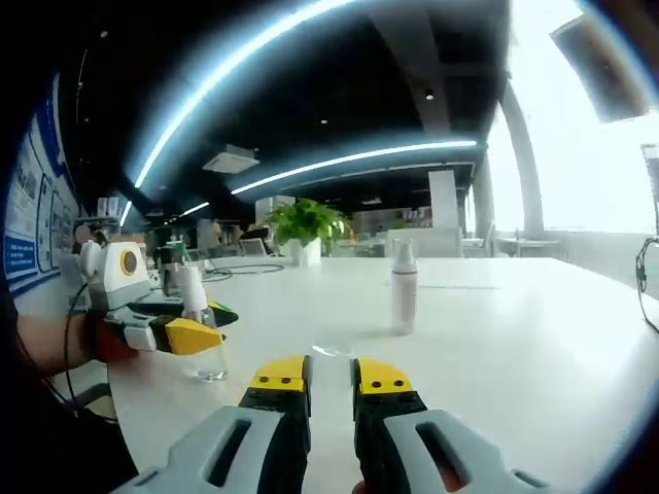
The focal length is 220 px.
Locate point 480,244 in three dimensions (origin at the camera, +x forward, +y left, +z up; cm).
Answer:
(254.8, -194.0, 13.6)

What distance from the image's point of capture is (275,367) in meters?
0.09

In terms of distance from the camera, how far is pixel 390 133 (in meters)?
3.24

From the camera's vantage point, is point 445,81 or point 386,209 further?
point 386,209

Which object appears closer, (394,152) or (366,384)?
(366,384)

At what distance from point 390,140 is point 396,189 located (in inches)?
80.85

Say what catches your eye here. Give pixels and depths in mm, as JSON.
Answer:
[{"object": "potted plant", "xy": [300, 220], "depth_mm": 920}, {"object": "slim pale cover", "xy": [405, 255], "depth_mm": 254}]

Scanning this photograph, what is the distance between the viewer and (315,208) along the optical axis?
0.93 metres

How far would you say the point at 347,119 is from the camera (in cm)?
286.9

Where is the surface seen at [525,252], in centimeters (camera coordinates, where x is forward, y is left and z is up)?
(115.7, -135.6, 1.2)

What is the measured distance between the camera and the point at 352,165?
4512 millimetres

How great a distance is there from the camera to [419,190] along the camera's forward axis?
210.96 inches

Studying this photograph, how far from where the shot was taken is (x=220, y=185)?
4503 millimetres

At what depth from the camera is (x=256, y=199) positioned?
5442mm

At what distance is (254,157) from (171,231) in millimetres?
3333

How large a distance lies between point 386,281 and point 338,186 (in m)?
5.12

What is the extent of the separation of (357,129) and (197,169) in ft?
10.62

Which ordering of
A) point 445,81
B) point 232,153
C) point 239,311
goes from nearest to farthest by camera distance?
point 239,311
point 445,81
point 232,153
